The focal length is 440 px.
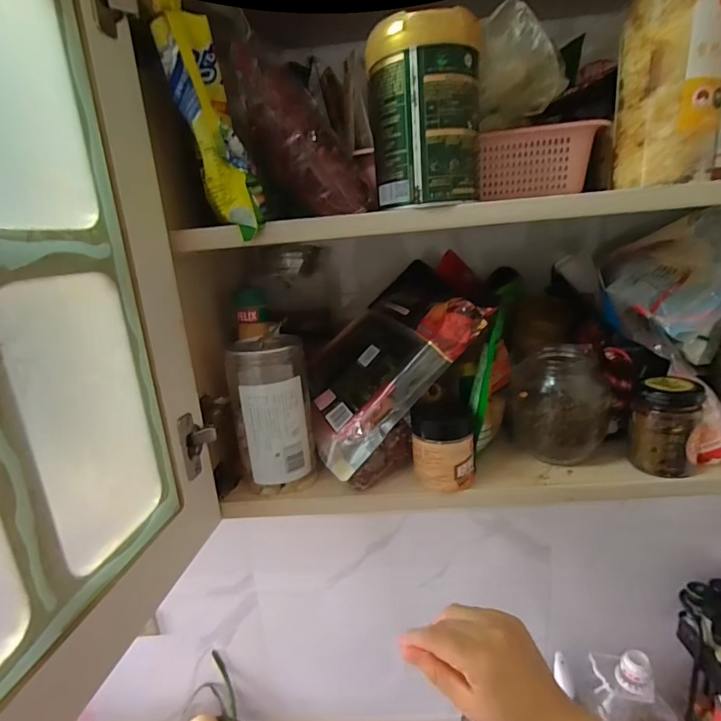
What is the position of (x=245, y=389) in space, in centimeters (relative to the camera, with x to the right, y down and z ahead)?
(-11.3, 2.9, 43.1)

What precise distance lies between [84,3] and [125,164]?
0.097 metres

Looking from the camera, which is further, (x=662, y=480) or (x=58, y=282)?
(x=662, y=480)

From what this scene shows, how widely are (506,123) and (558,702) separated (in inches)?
19.82

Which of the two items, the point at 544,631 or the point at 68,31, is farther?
the point at 544,631

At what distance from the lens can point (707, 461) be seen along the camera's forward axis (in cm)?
44.8

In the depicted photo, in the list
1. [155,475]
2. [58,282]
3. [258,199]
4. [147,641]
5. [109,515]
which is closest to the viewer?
[58,282]

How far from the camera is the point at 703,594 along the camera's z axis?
0.760 metres

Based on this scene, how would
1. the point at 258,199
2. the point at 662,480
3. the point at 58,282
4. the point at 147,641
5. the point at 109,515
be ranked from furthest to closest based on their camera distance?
the point at 147,641 → the point at 662,480 → the point at 258,199 → the point at 109,515 → the point at 58,282

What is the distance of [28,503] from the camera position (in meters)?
0.248

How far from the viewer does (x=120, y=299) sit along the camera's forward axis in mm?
325

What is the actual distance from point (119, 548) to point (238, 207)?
28.8 centimetres

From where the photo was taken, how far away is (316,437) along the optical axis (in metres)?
0.485

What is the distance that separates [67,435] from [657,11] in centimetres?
56.6

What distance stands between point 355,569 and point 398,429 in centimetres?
48.8

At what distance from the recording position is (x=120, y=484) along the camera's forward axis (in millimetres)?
323

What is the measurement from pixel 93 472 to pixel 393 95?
37.1 centimetres

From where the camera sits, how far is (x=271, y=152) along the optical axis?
415mm

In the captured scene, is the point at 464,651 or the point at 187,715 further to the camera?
the point at 187,715

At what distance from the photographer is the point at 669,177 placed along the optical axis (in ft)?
1.337

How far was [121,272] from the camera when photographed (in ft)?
1.064

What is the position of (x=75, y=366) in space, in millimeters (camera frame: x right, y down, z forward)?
(-188, 4, 287)

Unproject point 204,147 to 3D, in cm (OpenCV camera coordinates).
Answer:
(-13.0, -17.6, 36.4)
